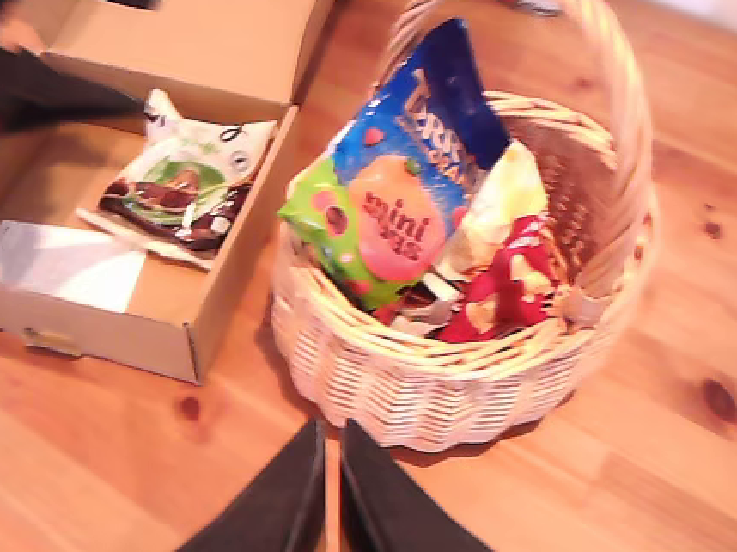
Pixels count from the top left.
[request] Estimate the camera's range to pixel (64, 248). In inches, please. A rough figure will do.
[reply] It's roughly 21 inches from the lens.
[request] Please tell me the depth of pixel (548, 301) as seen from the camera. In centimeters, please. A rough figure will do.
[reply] Approximately 46 centimeters.
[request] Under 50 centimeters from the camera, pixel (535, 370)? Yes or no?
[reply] yes
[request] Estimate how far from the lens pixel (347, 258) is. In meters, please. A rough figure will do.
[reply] Around 0.40 meters.
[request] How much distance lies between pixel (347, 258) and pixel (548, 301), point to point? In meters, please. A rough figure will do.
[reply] Approximately 0.13 meters.
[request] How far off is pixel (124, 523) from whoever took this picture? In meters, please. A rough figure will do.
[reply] It's about 0.42 meters away.
